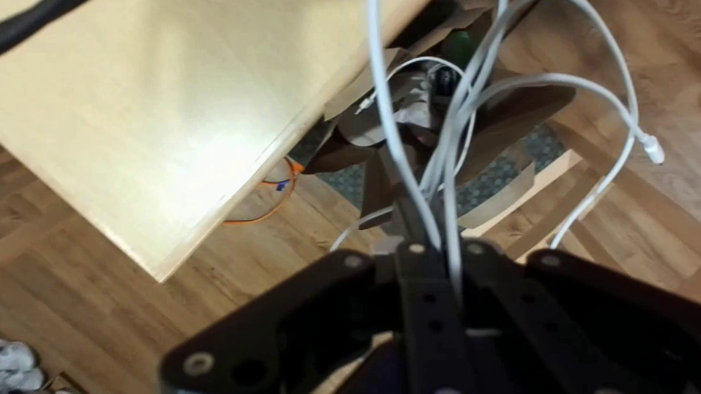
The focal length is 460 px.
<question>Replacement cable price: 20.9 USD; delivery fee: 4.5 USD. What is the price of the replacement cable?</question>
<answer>20.9 USD</answer>
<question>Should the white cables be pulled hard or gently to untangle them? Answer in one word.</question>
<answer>Gently</answer>
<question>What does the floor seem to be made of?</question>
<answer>The floor seems to be made of wood or a wood-look laminate.</answer>
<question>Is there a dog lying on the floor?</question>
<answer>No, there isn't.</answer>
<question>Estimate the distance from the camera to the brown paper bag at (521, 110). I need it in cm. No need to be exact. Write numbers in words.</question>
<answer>Fifty-seven centimetres.</answer>
